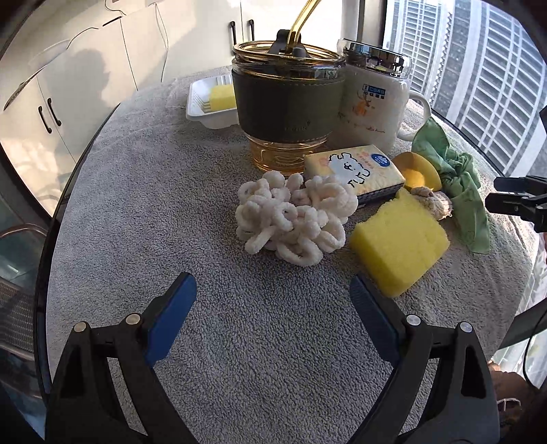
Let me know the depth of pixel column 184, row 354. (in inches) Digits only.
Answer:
4.0
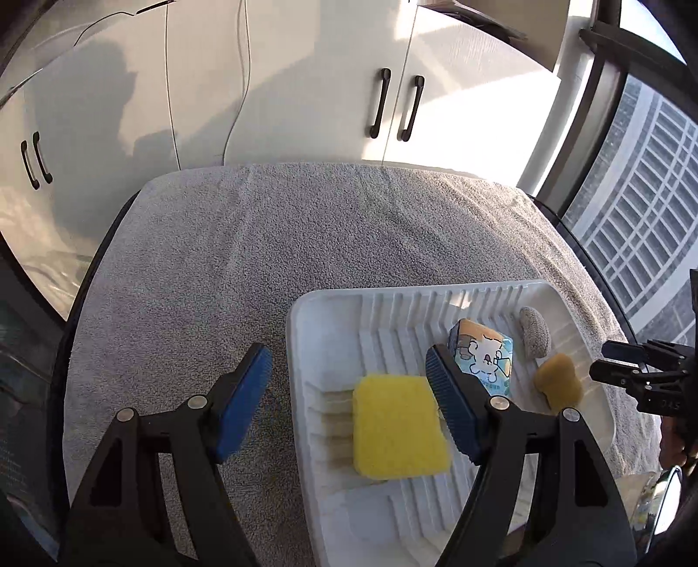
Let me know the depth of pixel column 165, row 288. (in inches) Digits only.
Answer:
7.8
